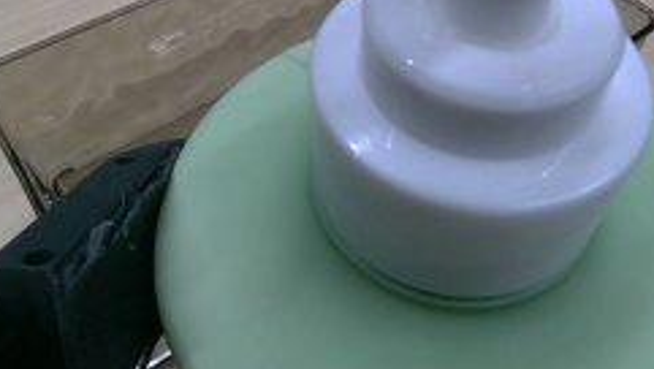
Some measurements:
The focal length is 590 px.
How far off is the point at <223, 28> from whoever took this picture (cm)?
30 centimeters.
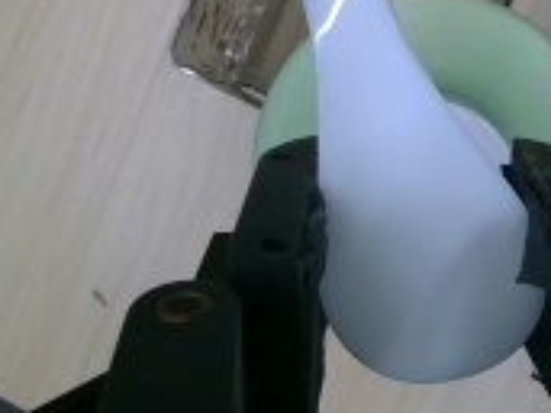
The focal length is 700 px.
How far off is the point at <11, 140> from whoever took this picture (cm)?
51 centimeters.
